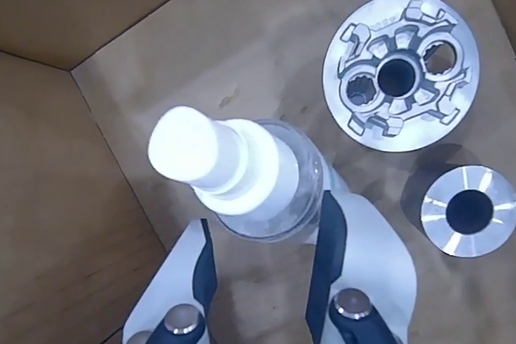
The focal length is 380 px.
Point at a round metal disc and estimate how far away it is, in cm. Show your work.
Position in the image: (401, 66)
Endpoints: (323, 72), (478, 72)
Size in the image = 478 − 323 = 155 px
True size ≈ 6.0 cm
Depth = focal length × true size ÷ size in the image = 380 × 6.0 ÷ 155 = 14.7 cm
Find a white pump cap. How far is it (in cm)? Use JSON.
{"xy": [235, 166], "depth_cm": 8.5}
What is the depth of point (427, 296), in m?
0.214
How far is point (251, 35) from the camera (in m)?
0.205
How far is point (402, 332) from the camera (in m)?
0.089
